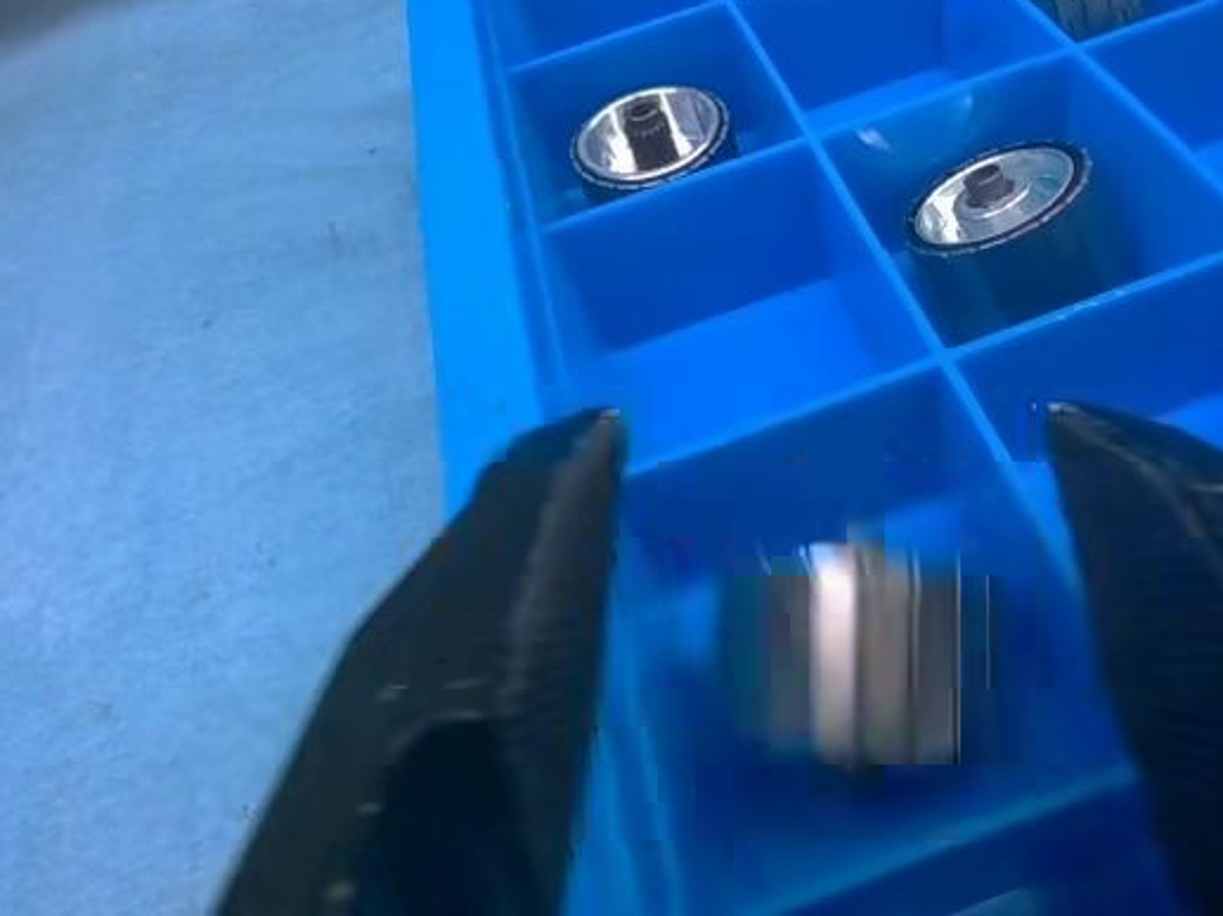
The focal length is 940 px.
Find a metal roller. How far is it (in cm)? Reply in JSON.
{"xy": [651, 136], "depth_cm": 19.8}
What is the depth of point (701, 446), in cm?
13.1
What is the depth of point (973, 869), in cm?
9.6
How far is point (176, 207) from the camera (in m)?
0.299
